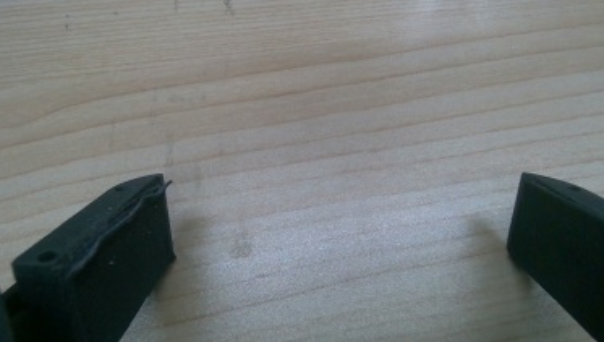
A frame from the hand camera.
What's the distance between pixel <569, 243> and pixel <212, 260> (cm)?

Looks like 8.1 cm.

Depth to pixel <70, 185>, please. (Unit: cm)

The depth is 10.4 cm.

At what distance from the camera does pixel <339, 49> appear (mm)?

I'd estimate 127 mm.

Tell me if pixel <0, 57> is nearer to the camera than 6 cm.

No

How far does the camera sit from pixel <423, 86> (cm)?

Somewhere near 12.0 cm.

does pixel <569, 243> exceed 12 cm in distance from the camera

No

